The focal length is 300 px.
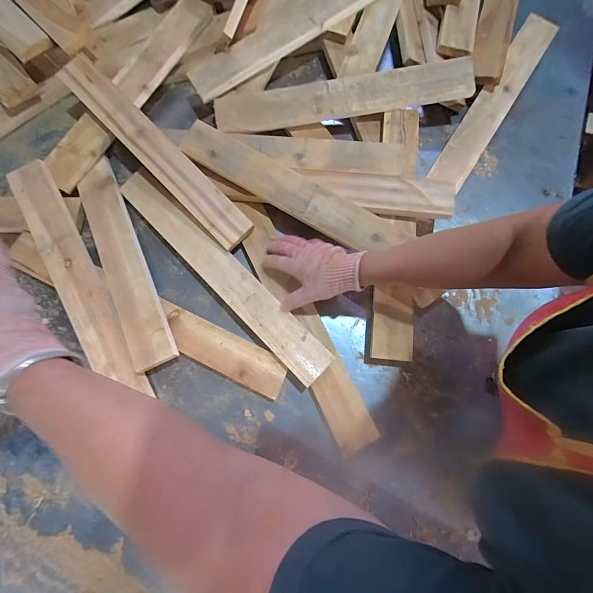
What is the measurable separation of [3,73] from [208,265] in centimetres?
63.3

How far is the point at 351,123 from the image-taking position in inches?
25.13

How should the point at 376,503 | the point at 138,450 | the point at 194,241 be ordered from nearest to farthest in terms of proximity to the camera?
the point at 138,450 → the point at 376,503 → the point at 194,241

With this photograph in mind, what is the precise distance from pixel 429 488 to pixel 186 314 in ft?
1.66

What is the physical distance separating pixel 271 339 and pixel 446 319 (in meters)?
0.32

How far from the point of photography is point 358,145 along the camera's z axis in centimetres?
58.1

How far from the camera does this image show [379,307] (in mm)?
537

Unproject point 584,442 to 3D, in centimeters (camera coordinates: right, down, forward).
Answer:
(19.1, 9.7, 20.1)

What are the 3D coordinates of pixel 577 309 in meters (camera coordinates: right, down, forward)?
(0.222, 0.010, 0.239)

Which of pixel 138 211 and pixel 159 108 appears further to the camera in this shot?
pixel 159 108

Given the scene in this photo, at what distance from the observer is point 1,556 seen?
19.08 inches

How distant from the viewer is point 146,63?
64.1 centimetres

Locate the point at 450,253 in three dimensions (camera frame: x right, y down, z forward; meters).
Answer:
(0.200, -0.056, 0.394)

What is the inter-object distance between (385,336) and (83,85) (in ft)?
2.50

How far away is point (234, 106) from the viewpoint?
2.042 feet

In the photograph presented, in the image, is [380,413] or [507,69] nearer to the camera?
[380,413]

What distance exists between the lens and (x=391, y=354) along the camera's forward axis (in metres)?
0.51

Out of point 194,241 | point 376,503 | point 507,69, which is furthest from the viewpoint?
point 507,69

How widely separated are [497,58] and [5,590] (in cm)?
130.0

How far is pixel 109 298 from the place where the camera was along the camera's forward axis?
536 millimetres

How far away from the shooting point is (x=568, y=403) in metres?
0.23

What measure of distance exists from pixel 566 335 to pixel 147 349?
20.98 inches
